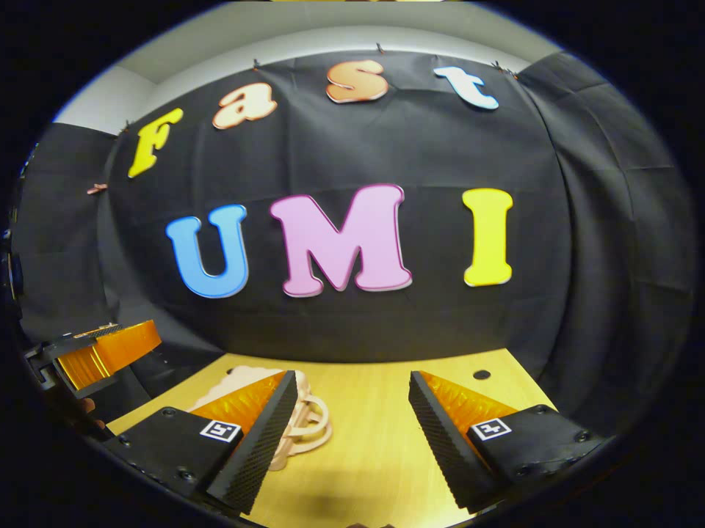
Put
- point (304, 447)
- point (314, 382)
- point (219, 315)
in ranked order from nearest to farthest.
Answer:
point (304, 447), point (314, 382), point (219, 315)

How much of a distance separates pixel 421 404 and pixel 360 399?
574 mm

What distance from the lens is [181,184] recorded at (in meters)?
0.641

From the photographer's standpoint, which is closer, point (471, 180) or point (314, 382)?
point (471, 180)

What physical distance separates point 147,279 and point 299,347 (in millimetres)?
731

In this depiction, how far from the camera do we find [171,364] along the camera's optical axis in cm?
71.6

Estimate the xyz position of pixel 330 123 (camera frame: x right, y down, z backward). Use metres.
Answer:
(-0.063, -0.491, -0.605)

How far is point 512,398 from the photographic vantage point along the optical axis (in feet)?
1.357

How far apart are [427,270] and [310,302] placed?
0.355 m

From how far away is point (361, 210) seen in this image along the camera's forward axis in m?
0.617

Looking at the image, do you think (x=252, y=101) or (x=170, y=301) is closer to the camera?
(x=252, y=101)

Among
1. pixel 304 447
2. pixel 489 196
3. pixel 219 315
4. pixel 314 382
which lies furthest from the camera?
pixel 219 315

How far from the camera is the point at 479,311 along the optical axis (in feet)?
2.093

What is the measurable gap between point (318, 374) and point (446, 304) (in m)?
0.492

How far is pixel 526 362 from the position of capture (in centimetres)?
65.0

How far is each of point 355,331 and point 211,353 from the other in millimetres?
637

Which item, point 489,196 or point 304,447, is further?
point 489,196

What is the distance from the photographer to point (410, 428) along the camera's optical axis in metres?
0.415

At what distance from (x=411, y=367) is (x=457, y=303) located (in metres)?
0.283

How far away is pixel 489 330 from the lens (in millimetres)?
648

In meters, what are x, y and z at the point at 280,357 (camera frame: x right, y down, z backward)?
(-0.266, 0.395, -0.790)

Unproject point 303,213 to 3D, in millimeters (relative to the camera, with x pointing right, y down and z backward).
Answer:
(-135, -159, -633)

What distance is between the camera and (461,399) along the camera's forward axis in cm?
9.3
